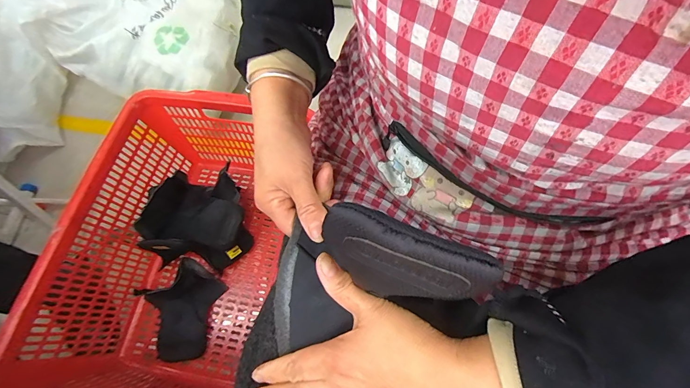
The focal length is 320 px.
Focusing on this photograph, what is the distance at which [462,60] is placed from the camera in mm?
151

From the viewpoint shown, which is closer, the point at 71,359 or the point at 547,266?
the point at 547,266

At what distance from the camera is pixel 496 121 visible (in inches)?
6.57

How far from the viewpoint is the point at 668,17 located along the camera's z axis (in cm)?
10.1

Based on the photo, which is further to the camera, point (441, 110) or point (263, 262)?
point (263, 262)

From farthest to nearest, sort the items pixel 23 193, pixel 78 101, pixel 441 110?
1. pixel 78 101
2. pixel 23 193
3. pixel 441 110

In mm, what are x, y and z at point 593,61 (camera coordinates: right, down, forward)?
(95, -51, 121)

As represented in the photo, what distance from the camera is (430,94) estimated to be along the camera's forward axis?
18.1 cm

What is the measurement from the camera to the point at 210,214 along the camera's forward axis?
2.208 ft

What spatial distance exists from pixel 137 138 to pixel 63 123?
0.87 m

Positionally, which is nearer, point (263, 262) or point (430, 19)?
point (430, 19)

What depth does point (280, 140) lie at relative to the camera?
10.89 inches

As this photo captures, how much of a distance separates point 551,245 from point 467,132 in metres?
0.17

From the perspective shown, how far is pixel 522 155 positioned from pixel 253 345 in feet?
1.08

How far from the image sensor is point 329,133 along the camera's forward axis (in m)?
0.36

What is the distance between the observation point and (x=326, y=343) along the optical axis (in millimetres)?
245

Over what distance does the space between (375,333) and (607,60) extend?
193 mm

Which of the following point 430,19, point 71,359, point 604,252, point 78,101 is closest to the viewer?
point 430,19

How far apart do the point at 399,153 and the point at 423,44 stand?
0.475ft

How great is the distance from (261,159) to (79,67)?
1320 mm

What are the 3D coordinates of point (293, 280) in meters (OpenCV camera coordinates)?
(-0.045, 0.076, 0.278)

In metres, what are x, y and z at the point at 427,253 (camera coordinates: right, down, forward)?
(0.042, 0.030, 0.161)

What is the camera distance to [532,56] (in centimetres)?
13.2
